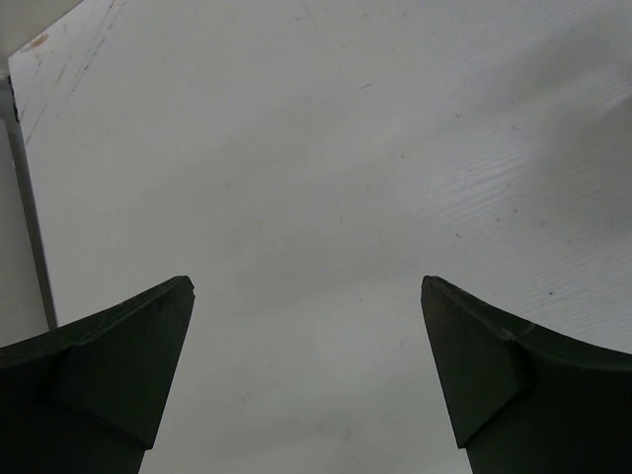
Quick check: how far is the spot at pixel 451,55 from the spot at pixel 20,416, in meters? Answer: That's roughly 0.336 m.
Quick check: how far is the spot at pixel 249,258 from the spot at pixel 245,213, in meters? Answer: That's roughly 0.041 m.
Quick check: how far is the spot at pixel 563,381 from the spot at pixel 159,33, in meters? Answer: That's roughly 0.474 m.
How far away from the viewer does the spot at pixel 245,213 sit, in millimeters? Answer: Its depth is about 353 mm.
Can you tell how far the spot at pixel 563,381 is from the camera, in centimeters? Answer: Estimated at 6.3 cm.
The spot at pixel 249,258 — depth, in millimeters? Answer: I'd estimate 347 mm.
